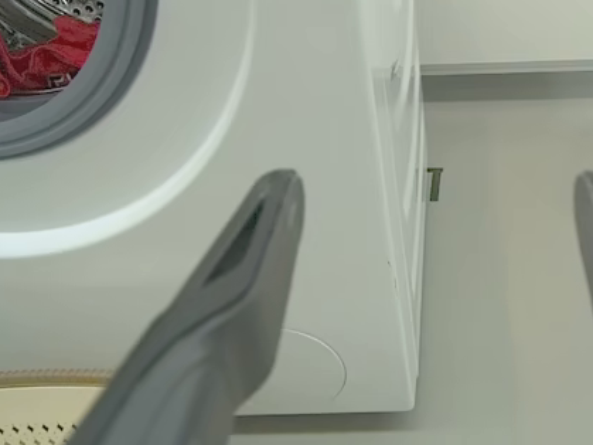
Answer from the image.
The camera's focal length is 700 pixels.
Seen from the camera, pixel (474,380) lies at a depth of 65.6 cm.
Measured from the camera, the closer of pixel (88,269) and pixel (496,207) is pixel (88,269).
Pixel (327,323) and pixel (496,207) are 38.7 cm apart.
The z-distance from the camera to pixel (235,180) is 48.1 cm.
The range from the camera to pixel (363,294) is 52.9 cm.
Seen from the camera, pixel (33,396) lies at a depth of 56.8 cm.
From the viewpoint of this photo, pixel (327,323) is 55.3 cm away.
